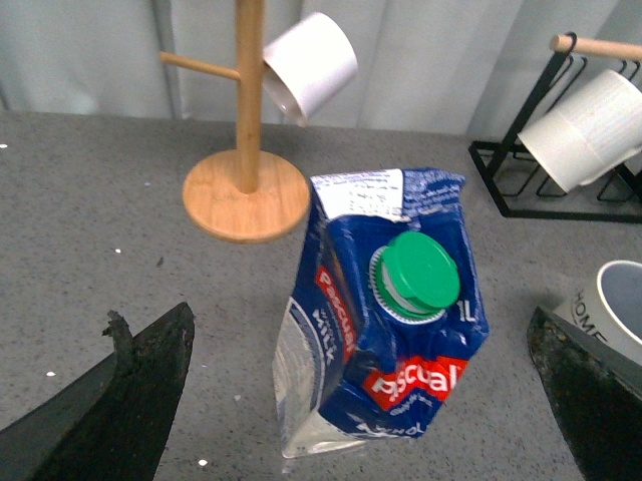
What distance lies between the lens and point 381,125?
54.7 cm

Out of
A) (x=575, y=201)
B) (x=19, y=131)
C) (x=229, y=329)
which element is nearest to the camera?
(x=229, y=329)

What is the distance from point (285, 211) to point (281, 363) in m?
0.172

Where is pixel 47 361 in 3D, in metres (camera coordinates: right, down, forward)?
(-0.197, 0.083, 0.286)

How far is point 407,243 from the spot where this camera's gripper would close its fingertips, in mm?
51

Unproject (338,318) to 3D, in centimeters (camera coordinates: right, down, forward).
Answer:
(0.8, 3.3, 18.5)

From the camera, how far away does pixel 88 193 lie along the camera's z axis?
15.49 inches

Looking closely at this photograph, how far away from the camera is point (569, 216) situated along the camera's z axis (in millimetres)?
484

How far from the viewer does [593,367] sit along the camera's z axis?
0.079 m

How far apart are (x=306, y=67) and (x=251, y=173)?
0.382 ft

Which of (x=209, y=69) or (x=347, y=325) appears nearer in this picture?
(x=347, y=325)

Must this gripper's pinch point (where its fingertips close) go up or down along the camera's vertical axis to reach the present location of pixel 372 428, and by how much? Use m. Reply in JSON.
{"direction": "down", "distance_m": 0.056}

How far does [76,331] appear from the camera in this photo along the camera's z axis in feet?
0.996

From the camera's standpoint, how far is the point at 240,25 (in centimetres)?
28.3

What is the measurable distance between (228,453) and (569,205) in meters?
0.483

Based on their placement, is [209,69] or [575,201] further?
[575,201]

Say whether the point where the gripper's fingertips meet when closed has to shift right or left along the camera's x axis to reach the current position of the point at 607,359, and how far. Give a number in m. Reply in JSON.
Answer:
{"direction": "right", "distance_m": 0.046}

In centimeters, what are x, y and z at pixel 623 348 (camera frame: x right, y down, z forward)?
(20.5, 6.8, 26.8)

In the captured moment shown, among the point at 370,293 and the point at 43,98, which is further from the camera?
the point at 43,98

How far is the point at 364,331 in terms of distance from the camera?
131 millimetres

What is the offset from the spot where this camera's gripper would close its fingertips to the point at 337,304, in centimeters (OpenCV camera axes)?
(-0.2, 0.8, 8.3)

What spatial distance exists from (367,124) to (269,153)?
0.529 ft

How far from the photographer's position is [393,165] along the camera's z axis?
500 millimetres

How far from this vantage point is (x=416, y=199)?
15.8 cm

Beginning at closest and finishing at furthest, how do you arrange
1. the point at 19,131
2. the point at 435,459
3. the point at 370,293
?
the point at 370,293 < the point at 435,459 < the point at 19,131

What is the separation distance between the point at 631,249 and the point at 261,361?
45.5cm

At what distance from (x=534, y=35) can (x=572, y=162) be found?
205mm
